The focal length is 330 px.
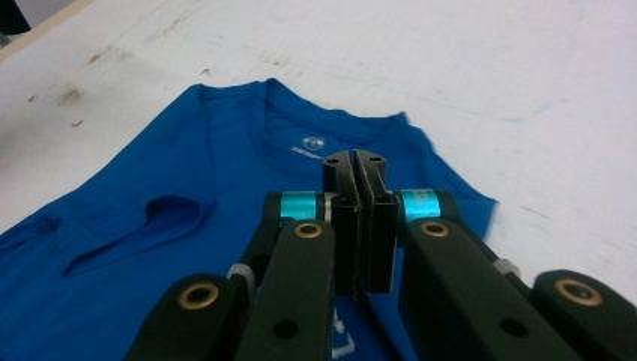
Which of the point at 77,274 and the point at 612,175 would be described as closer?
the point at 612,175

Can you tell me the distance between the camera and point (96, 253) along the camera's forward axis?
8.95 inches

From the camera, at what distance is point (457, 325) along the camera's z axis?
0.173ft

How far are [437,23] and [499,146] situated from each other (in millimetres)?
152

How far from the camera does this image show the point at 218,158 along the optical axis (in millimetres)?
259

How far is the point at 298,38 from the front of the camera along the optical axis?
335 millimetres

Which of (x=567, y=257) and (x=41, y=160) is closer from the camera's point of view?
(x=567, y=257)

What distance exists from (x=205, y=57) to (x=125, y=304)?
252 millimetres

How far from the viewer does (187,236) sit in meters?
0.224

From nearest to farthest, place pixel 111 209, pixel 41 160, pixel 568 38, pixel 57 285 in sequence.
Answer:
1. pixel 57 285
2. pixel 111 209
3. pixel 568 38
4. pixel 41 160

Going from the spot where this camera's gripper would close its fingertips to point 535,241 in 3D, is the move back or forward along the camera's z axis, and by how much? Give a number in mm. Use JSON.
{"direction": "forward", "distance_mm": 71}

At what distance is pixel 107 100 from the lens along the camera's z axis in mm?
336

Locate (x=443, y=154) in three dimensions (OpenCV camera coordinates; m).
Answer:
(0.087, -0.018, 0.226)

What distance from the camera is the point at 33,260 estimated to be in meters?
0.231

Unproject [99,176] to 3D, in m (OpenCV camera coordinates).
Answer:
(-0.179, -0.003, 0.266)

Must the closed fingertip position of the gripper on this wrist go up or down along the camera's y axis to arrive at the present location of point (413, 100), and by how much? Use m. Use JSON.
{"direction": "up", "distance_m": 0.070}

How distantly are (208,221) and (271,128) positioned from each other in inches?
3.47

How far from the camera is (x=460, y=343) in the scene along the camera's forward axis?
52mm

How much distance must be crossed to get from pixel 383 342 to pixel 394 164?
0.108 metres

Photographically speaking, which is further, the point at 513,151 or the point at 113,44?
the point at 113,44

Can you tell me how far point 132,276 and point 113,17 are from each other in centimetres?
39.7

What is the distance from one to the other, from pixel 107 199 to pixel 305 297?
256mm

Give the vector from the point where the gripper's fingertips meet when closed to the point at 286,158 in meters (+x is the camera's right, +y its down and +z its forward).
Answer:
(-0.032, -0.022, 0.129)

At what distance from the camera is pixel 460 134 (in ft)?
0.763

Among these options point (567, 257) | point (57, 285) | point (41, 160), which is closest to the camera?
point (567, 257)

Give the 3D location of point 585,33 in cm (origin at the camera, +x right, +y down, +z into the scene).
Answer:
(21.8, -11.9, 26.5)

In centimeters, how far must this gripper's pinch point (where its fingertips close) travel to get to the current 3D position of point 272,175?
13.4
